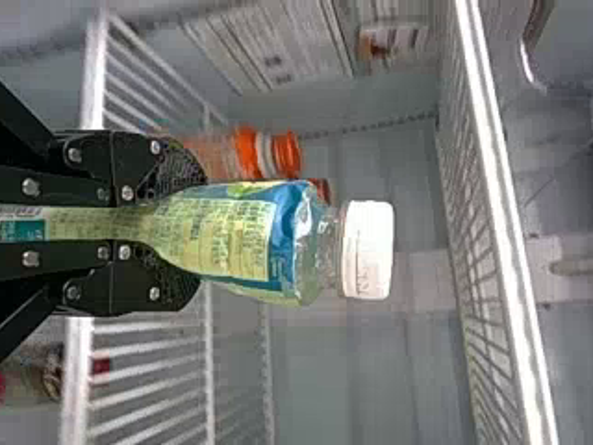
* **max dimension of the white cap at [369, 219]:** 0.04 m
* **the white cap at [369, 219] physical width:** 0.02 m
